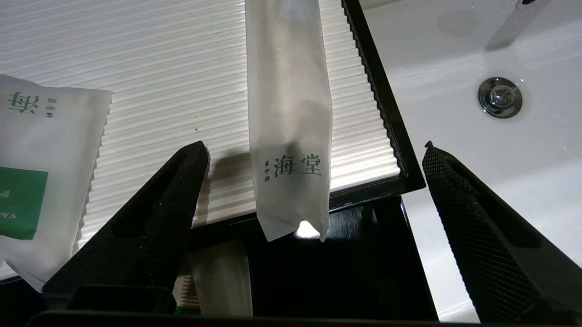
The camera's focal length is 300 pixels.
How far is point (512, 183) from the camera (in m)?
0.325
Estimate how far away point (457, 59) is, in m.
0.342
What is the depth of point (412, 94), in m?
0.346
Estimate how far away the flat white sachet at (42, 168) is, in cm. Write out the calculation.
Physical span: about 8.0 cm
Endpoints: (25, 281), (55, 87)
Span in the image = sqrt((55 - 25)^2 + (281 - 87)^2) = 196 px
Depth = focal length * physical span / span in the image = 300 * 8.0 / 196 = 12.2 cm
